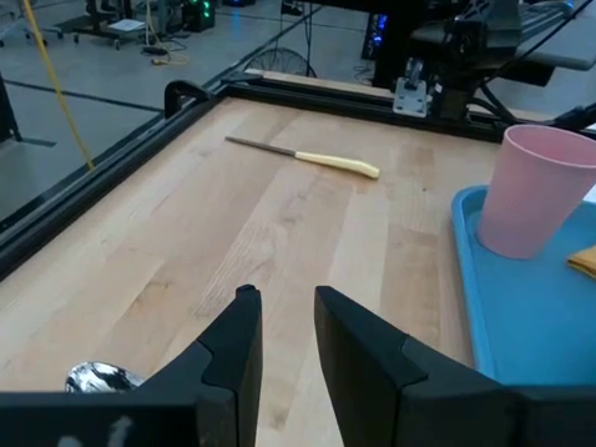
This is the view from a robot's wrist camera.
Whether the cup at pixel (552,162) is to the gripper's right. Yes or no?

yes

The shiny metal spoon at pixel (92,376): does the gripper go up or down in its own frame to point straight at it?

down

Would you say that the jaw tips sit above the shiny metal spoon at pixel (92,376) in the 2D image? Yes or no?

yes

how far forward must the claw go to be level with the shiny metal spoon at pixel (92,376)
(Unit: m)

0.100

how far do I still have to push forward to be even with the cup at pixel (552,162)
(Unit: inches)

8.6

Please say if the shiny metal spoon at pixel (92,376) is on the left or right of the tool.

left

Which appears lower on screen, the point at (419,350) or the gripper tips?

the point at (419,350)

